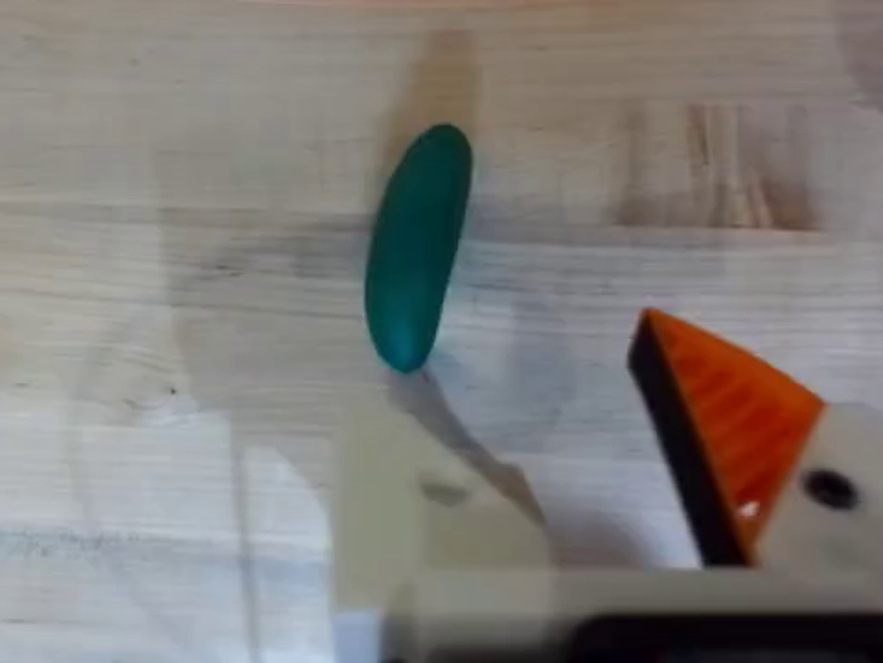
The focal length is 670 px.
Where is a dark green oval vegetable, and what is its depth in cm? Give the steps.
Pixel: (425, 199)
Opposite edges: (386, 360), (442, 125)
Apparent size = √((442 − 386)² + (360 − 125)²) = 242 px
Actual size ≈ 8.9 cm
Depth = focal length × actual size / apparent size = 670 × 8.9 / 242 = 24.6 cm
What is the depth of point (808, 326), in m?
0.261
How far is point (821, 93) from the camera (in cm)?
26.4
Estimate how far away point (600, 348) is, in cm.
26.8
